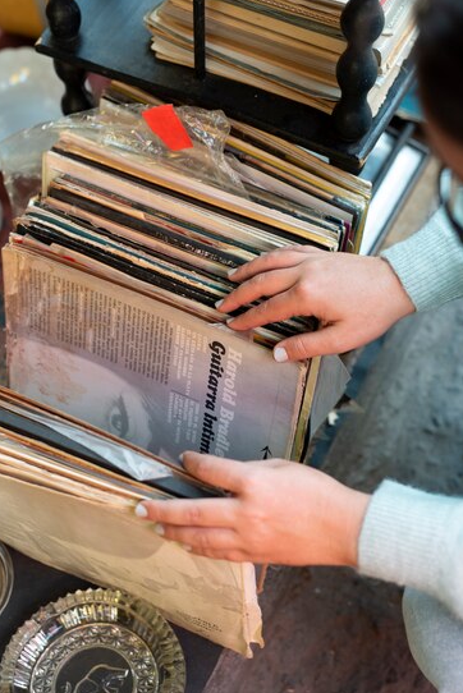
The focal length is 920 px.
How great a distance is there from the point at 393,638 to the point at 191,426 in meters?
0.45

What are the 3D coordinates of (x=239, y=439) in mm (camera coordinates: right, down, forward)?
(10, 107, 1058)

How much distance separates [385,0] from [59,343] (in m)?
0.54

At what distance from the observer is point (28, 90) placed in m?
1.79

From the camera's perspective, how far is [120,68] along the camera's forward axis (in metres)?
1.12

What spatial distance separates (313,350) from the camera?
97 cm

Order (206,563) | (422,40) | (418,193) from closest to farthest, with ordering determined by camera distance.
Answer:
(422,40)
(206,563)
(418,193)

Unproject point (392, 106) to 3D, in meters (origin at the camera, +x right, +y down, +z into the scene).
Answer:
(0.19, -0.29, 1.11)

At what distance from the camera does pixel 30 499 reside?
863 millimetres

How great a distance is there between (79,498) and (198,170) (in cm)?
46

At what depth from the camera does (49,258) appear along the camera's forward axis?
104 cm

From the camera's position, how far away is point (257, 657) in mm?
1240

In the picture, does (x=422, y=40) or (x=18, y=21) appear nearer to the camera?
(x=422, y=40)

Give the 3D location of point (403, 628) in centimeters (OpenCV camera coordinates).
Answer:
(24, 39, 128)

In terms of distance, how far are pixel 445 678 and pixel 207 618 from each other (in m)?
0.25

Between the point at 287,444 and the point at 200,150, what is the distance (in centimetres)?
36

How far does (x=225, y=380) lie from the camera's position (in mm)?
1027

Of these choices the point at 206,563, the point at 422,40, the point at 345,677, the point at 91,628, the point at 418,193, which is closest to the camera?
the point at 422,40

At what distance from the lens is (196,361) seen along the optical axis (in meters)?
1.03

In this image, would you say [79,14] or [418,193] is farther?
[418,193]

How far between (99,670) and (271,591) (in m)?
0.38

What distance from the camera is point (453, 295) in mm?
1083
